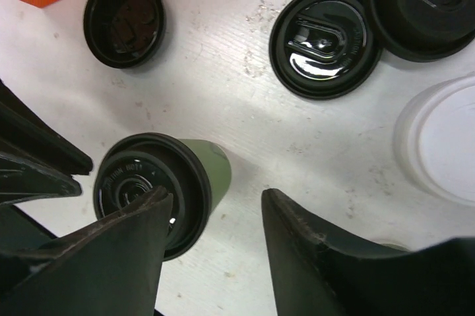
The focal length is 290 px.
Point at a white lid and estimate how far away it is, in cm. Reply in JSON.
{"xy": [458, 138], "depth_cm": 18.6}
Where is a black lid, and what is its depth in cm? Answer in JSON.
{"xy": [123, 22], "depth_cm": 29.7}
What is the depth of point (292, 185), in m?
0.28
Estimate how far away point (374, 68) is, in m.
0.24
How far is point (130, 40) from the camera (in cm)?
29.7
